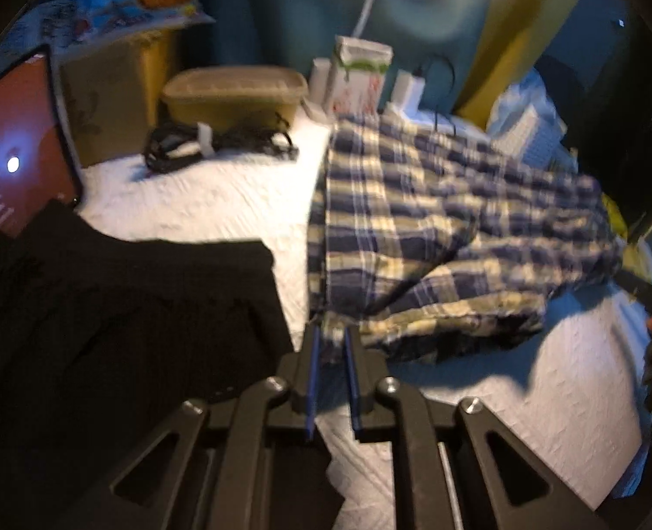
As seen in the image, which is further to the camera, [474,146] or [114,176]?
[474,146]

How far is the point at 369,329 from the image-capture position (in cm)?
13.6

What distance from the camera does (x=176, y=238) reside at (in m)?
0.169

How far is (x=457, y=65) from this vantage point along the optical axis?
0.901ft

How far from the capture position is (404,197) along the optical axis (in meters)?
0.208

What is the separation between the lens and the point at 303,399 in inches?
2.77

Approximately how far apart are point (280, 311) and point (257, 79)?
0.881 feet

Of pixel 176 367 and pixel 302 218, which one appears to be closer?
pixel 176 367

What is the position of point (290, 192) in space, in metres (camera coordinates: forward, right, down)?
(0.217, -0.030, -0.061)

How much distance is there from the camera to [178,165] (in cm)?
20.9

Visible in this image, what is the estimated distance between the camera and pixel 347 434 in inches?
4.70

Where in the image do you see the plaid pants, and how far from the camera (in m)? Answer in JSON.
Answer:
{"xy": [440, 229], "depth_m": 0.178}

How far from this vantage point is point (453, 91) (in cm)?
32.2

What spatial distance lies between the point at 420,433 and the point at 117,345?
13.8 cm

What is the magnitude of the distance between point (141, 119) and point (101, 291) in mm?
189

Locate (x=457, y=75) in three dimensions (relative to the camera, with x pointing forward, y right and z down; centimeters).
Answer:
(29.0, 19.8, -28.9)

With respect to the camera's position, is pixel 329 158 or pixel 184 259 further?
pixel 329 158

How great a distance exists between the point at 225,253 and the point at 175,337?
0.176ft
